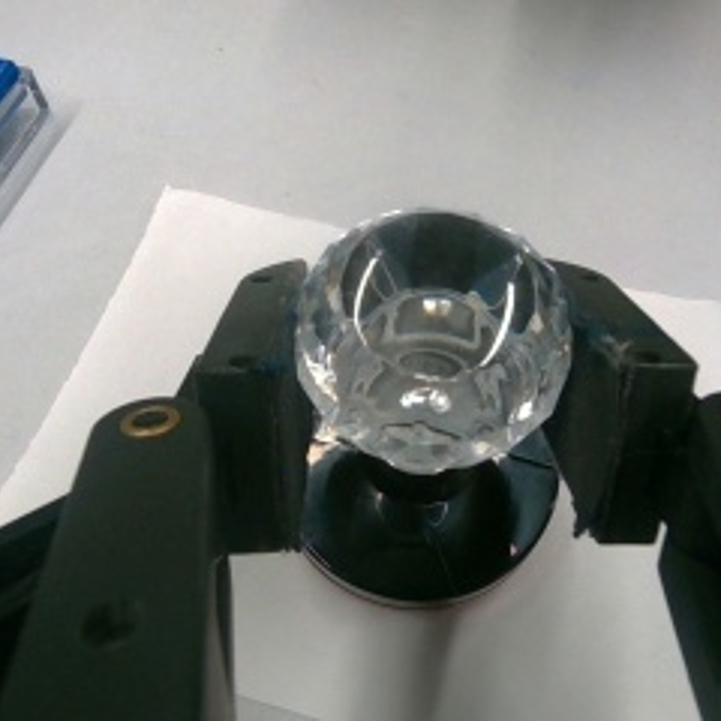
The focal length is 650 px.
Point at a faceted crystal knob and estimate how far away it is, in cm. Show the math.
Position in the image: (434, 313)
Edge pixels: (298, 342), (569, 342)
Size in pixels = 569 - 298 = 271 px
Actual size ≈ 3.5 cm
Distance = focal length × actual size / size in pixels = 650 × 3.5 / 271 = 8.4 cm
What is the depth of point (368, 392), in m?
0.08
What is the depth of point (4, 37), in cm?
19.7
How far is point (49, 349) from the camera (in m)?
0.15
